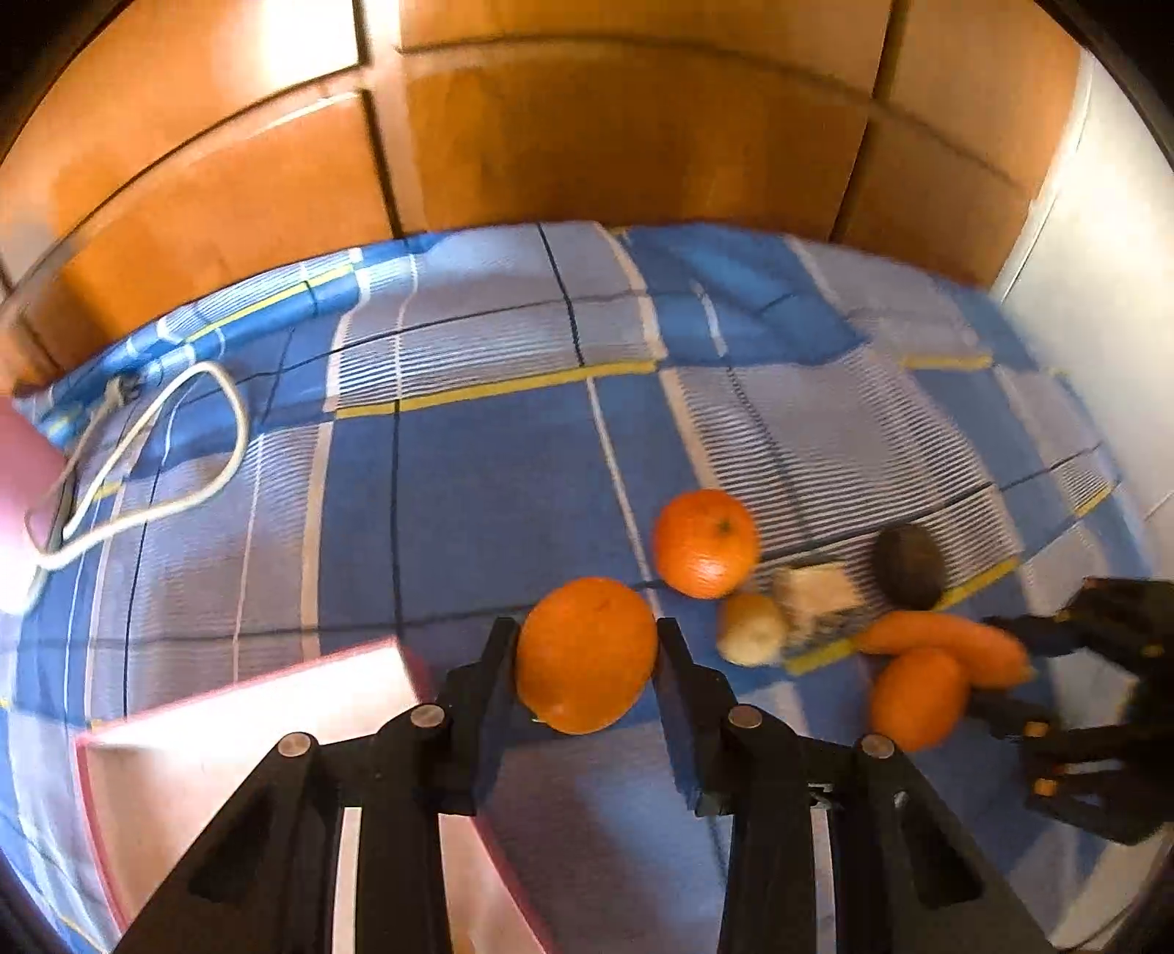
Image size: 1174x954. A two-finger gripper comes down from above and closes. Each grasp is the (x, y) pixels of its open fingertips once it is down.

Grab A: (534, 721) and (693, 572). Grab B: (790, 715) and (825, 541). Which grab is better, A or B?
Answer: B

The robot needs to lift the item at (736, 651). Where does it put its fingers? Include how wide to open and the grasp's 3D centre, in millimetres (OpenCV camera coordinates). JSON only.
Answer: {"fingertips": [[664, 676], [780, 531]], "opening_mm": 77, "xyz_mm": [54, 32, 158]}

